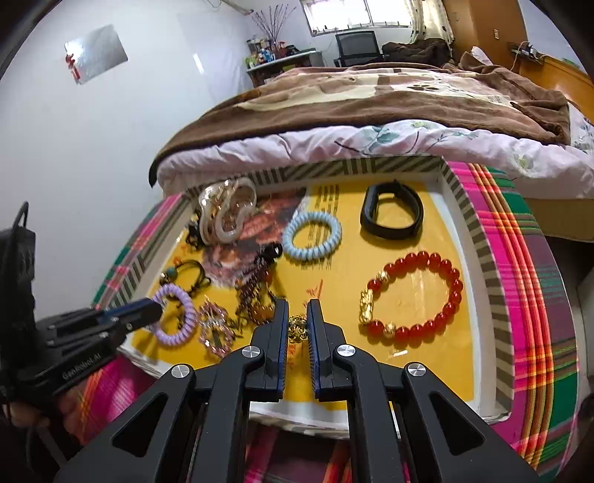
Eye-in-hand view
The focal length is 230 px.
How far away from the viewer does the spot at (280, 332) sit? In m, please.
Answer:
0.090
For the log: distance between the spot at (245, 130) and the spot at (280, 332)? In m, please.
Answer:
0.663
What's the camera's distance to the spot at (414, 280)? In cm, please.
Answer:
14.7
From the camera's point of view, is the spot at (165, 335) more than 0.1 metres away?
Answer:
yes
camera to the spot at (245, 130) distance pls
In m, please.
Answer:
0.607
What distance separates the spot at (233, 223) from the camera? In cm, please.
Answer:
22.9
